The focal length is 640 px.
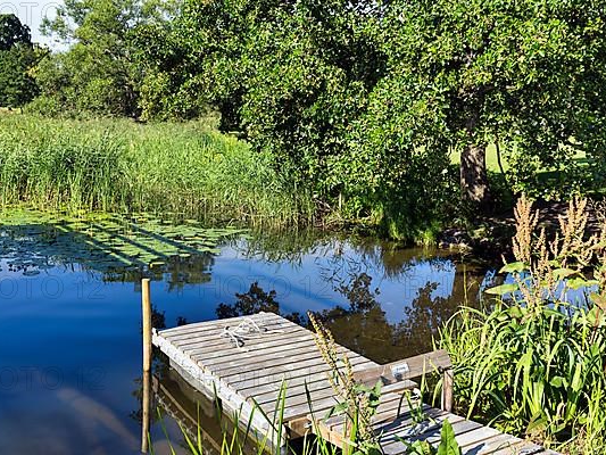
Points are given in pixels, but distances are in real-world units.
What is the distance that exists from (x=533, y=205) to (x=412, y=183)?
3.46 meters

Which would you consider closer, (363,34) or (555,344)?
(555,344)

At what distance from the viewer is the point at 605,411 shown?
384cm

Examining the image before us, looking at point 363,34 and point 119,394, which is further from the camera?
point 363,34

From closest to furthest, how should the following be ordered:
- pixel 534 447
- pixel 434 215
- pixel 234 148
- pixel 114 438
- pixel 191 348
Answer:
pixel 534 447
pixel 114 438
pixel 191 348
pixel 434 215
pixel 234 148

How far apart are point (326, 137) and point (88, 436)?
4.48 metres

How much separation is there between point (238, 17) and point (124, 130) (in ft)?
26.3

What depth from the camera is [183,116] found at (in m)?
23.3

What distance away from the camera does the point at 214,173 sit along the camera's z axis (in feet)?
39.9

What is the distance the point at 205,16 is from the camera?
9330 millimetres

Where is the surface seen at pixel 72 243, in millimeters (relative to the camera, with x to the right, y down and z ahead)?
(-3193, 228, 8751)

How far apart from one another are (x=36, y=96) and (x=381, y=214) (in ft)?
113

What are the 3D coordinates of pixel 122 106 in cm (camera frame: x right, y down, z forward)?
(-888, -595, 3114)

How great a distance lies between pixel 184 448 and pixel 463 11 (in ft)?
15.3

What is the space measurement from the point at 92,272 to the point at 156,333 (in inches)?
115

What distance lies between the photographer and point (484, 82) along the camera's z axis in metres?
6.32

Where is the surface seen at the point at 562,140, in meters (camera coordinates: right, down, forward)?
(3.30, -1.11, 8.19)

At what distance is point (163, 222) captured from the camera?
10.7 meters

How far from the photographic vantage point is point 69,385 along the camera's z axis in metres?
4.99

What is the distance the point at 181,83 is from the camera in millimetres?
10053

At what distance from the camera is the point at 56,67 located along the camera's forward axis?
106 ft

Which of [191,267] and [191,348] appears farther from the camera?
[191,267]

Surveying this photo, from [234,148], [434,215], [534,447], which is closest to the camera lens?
[534,447]
